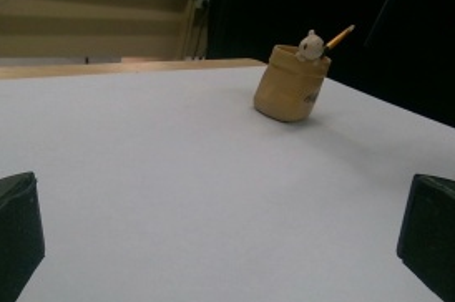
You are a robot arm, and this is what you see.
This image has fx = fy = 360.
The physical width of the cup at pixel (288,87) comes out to 7 centimetres.
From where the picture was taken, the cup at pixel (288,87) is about 42 centimetres away.
